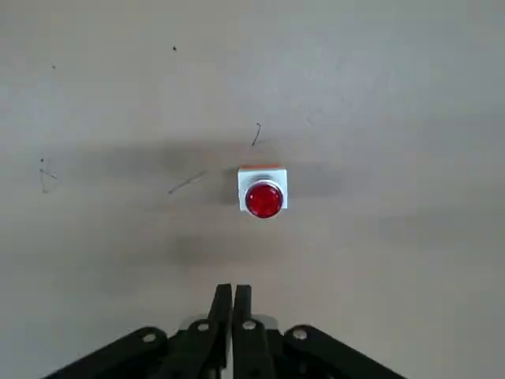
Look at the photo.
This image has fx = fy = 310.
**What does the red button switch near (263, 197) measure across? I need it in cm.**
It's about 2.4 centimetres across.

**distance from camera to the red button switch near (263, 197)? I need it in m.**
Estimated at 0.202 metres.

